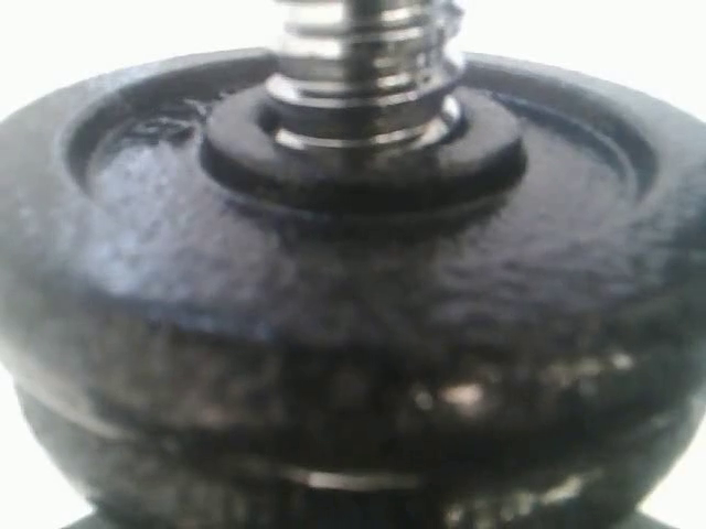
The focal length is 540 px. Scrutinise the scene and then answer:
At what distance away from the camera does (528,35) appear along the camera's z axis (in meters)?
0.255

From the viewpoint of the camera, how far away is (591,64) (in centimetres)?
25.6

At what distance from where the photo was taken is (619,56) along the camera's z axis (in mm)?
256

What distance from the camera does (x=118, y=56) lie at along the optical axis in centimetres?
25.8

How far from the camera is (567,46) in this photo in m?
0.256

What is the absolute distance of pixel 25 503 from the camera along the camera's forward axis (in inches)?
9.36

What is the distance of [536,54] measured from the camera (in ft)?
0.838

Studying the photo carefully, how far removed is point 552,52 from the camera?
0.838ft
